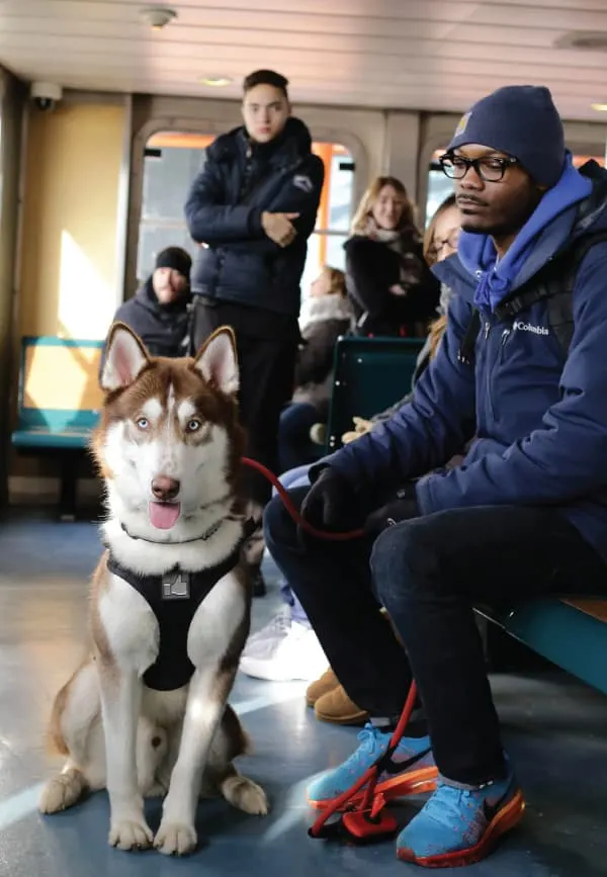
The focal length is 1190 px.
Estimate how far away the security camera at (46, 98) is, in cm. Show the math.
Endpoints: (30, 96), (62, 96)
Physical size: about 21.2 cm
Apparent size = 62 - 30 = 32 px
Distance from the camera = focal length * physical size / apparent size = 1190 * 21.2 / 32 = 788.4 cm
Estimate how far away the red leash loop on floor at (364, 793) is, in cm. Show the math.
Endpoints: (416, 687), (310, 837)
Physical size: about 40.3 cm
Apparent size = sqrt((416 - 310)^2 + (837 - 687)^2) = 184 px
Distance from the camera = focal length * physical size / apparent size = 1190 * 40.3 / 184 = 260.6 cm
